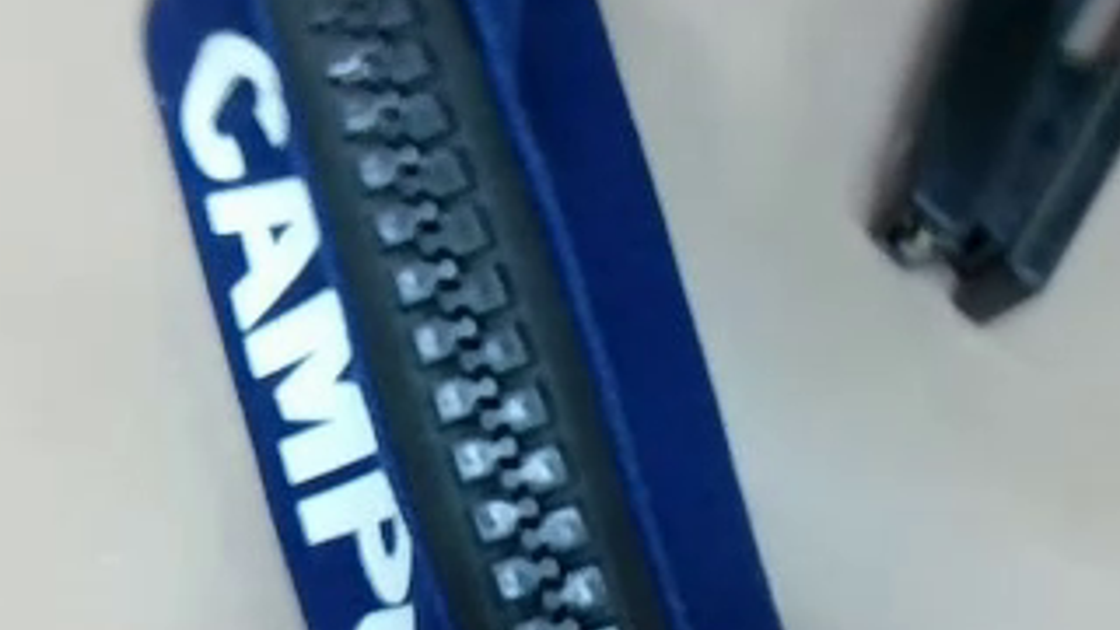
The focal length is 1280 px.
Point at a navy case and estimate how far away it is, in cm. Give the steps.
Position in the image: (666, 400)
Edge pixels: (258, 455), (701, 349)
Span in the image = √((701 − 258)² + (455 − 349)²) = 456 px
True span ≈ 8.3 cm
Distance from the camera = focal length × true span ÷ span in the image = 1280 × 8.3 ÷ 456 = 23.3 cm
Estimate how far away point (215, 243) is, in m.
0.224
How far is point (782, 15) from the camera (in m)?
0.259
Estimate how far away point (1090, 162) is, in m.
0.236
